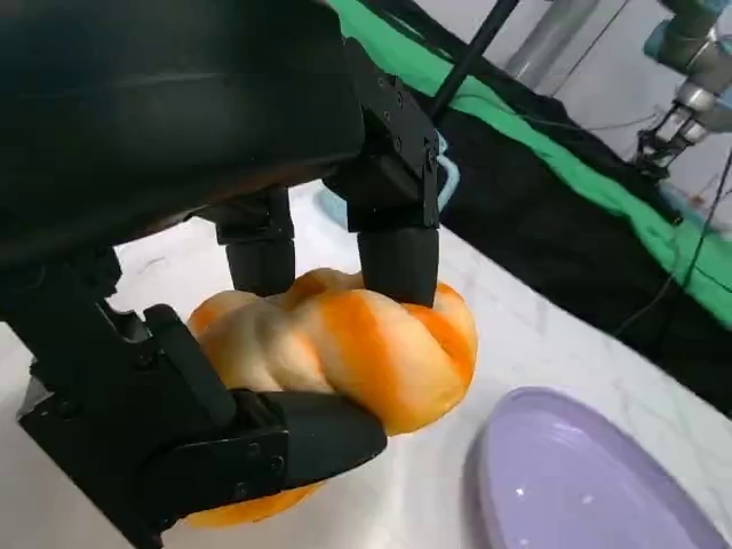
The camera sees the spot at (713, 160) at a depth of 67 inches.
Measured from the camera, the spot at (464, 426) is 11 inches away.
The distance between the camera and the spot at (407, 413) comes out to 4 inches.
The spot at (694, 203) lies at a distance from the spot at (464, 426) of about 59 inches.
The direct distance between the spot at (681, 439) and the spot at (309, 256) works out to 16 inches.
In this image, the depth of the spot at (694, 203) is roughly 55 inches.
In camera coordinates, the spot at (649, 168) has a depth of 44 inches.
